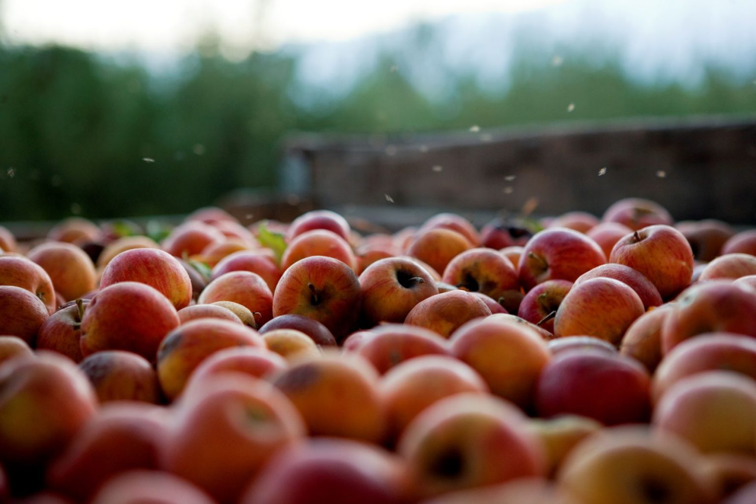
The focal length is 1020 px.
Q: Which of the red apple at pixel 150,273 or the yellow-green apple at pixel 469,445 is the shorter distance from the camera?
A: The yellow-green apple
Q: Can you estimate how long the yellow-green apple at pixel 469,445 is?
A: 72 mm
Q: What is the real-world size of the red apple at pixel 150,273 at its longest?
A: 71 mm
